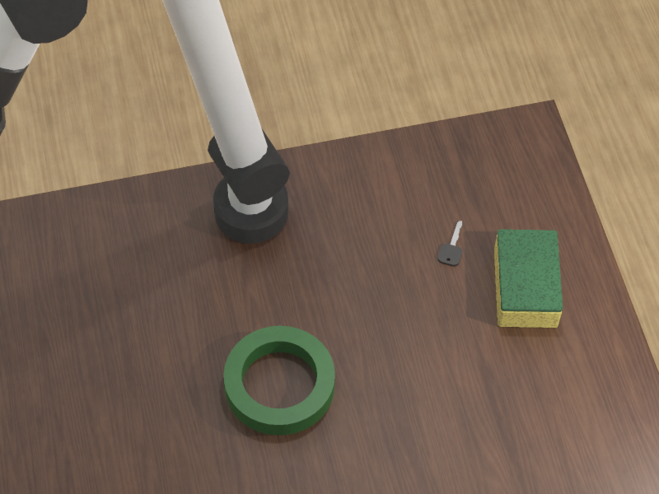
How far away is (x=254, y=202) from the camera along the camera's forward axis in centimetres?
162.7

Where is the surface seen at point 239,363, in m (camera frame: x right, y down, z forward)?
(-0.091, 0.117, 1.586)

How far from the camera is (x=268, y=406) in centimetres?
158.7

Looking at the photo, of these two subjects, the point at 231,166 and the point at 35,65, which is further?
the point at 35,65

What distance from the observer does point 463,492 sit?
1.540m

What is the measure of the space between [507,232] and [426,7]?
1181mm

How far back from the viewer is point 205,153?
2.592 meters

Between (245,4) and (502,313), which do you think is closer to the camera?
(502,313)

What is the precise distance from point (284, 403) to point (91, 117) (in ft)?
3.807

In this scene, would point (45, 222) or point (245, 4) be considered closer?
point (45, 222)

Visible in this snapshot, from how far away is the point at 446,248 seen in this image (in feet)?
5.527

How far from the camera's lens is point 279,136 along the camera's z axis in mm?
2613

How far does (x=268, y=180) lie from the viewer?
1.608 meters

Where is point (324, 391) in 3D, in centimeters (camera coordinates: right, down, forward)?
(-0.5, 14.4, 157.0)

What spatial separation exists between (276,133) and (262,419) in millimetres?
1121

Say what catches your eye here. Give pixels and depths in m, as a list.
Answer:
- key (451, 249): 1.683 m

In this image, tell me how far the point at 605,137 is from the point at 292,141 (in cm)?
51.9

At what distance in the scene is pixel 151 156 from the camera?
8.493ft
